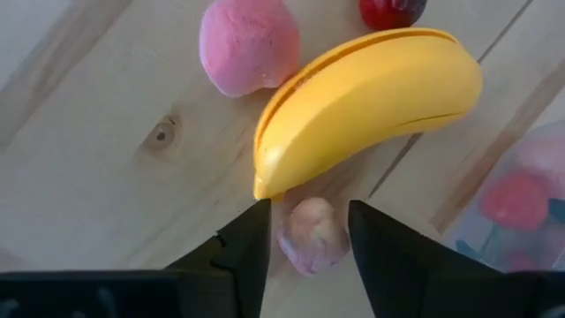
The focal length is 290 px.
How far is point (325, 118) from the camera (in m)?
0.088
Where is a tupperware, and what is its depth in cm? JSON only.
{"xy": [530, 212], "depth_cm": 12.6}
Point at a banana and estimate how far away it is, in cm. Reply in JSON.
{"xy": [366, 101], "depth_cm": 8.9}
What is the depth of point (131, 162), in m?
0.106
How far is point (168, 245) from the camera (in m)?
0.114
